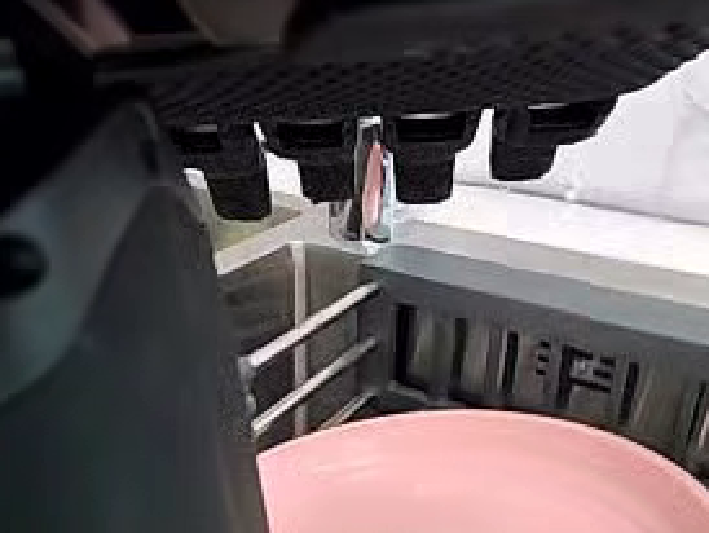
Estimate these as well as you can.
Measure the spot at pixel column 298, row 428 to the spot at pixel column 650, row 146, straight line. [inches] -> 10.7in
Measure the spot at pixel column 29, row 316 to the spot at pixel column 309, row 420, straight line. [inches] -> 14.3in
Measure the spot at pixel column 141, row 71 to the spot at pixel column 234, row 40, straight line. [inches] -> 0.3in
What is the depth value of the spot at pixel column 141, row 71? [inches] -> 2.5in
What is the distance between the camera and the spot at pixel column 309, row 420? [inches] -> 15.9in
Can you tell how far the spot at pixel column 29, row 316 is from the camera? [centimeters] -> 4.8cm
